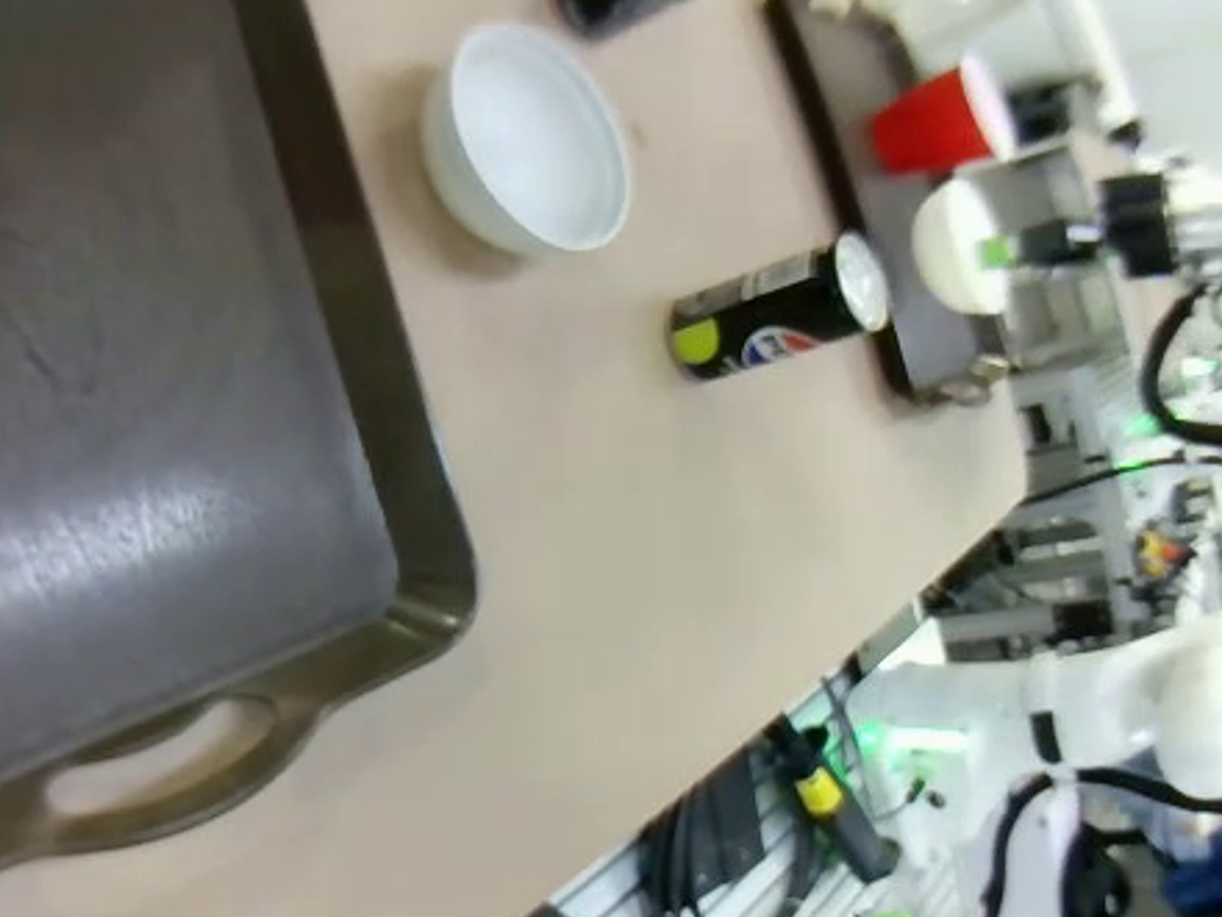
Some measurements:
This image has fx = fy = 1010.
Find which of the can @ 823,295 and the red cup @ 951,120 lies farther from the camera.
[A] the can
[B] the red cup
[B]
More than 10 cm wide: is that true of the can @ 823,295?
[A] No
[B] Yes
[A]
Which one is farther, camera-wise: the white bowl @ 526,154 or the tray @ 45,454?
[A] the tray
[B] the white bowl
[B]
